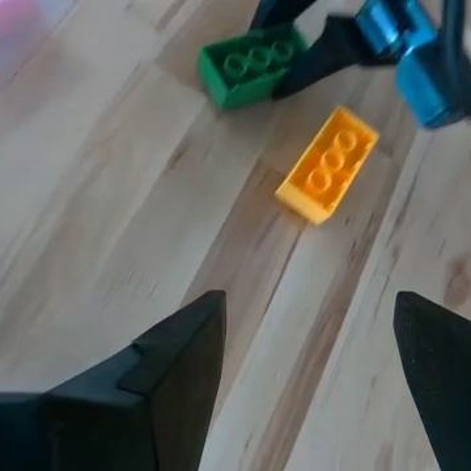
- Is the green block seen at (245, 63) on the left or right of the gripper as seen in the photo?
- left
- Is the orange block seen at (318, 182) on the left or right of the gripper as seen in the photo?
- right
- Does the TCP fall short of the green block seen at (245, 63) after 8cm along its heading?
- yes
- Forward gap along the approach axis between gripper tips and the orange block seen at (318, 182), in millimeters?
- 144mm
